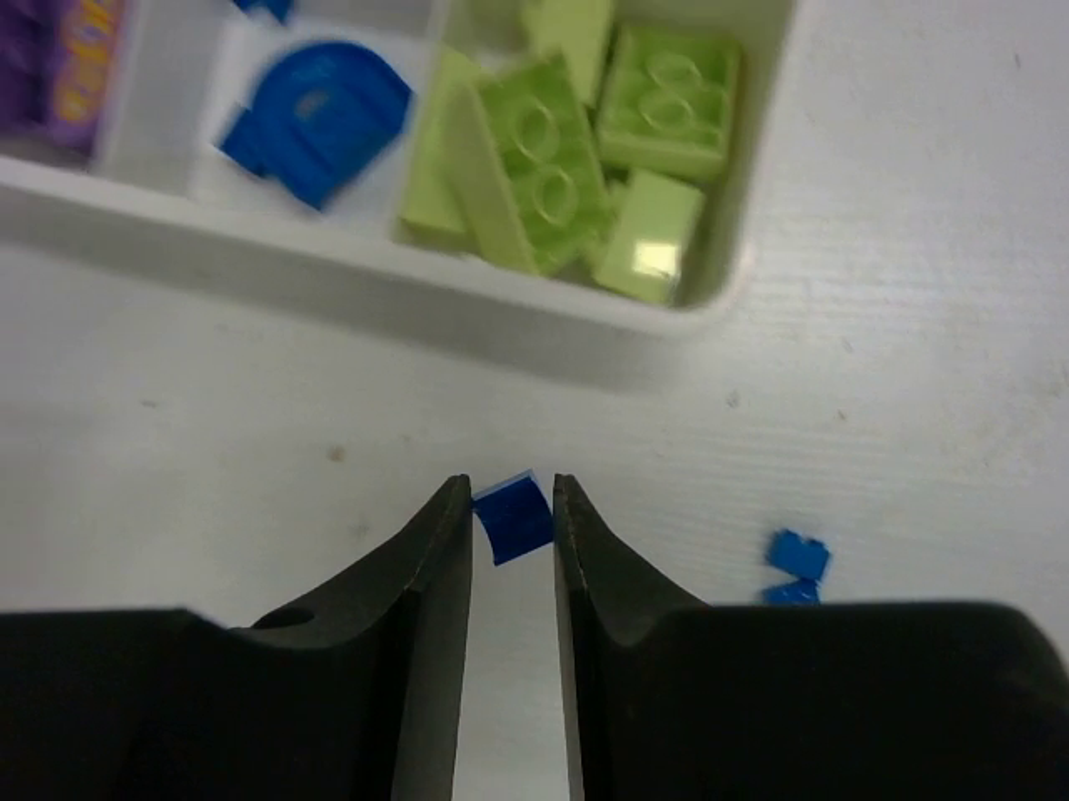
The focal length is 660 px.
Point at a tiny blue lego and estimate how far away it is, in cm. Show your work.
Pixel: (513, 513)
Edge pixels: (499, 485), (529, 552)
Span in the image = √((529 - 499)² + (552 - 485)²) = 73 px
Real span ≈ 1.7 cm
Depth = focal length · real span / span in the image = 660 · 1.7 / 73 = 15.4 cm
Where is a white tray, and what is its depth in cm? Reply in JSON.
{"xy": [194, 54], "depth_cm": 20.4}
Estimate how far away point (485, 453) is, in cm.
21.4
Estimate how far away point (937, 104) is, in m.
0.20
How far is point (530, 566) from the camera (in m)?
0.21
